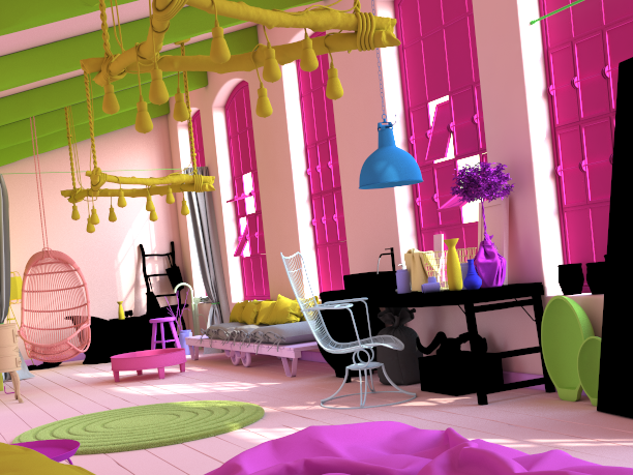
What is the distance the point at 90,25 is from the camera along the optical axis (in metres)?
8.27

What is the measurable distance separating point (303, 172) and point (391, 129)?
3.50 m

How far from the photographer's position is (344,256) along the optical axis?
10.2 m

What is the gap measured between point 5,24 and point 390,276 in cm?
365

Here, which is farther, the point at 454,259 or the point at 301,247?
the point at 301,247

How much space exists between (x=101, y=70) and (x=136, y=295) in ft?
31.4

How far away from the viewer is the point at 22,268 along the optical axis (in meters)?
14.1

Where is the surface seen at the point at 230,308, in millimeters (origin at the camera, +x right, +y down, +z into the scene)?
(-1252, 1035, 13221)

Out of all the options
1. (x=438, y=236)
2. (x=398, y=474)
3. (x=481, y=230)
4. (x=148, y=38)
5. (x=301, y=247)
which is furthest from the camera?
(x=301, y=247)

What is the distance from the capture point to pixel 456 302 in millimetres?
6661

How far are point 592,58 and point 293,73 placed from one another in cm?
496

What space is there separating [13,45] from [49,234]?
6.75 m

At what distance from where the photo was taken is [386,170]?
727 cm

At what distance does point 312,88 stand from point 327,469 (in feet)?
26.4

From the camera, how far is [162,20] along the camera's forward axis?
14.8ft

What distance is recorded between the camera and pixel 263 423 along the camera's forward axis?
657 cm

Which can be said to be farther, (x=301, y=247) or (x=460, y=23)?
(x=301, y=247)

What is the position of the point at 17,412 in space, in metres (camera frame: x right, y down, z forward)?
(-2.86, 1.67, 8.62)

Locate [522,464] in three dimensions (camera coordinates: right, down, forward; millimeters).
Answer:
(670, 736, 2962)

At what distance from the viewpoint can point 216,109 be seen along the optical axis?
13.2 meters

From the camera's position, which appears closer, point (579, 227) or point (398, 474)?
point (398, 474)

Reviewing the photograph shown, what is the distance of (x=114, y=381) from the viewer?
416 inches

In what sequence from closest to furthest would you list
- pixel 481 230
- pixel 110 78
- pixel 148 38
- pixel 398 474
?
pixel 398 474, pixel 148 38, pixel 110 78, pixel 481 230
